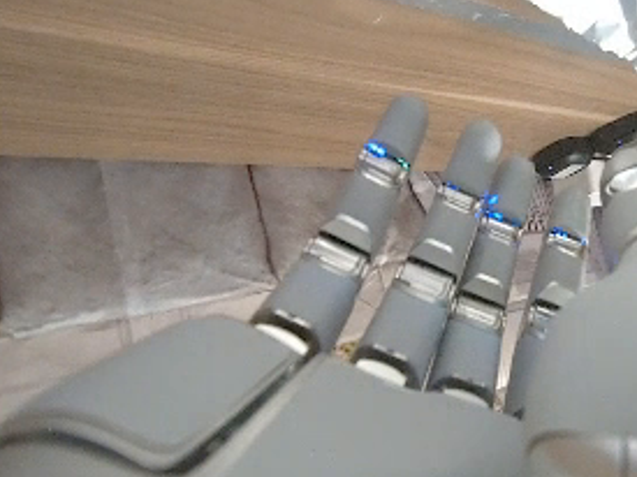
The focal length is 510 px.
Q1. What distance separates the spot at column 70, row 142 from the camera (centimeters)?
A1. 45.9 cm

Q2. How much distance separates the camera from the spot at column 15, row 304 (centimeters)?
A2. 45.5 cm

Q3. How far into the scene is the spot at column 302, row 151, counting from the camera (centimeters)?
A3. 51.3 cm

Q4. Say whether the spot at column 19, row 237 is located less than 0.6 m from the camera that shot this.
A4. yep

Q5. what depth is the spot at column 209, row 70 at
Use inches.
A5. 14.5 in

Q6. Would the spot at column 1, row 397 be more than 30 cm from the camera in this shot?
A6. yep

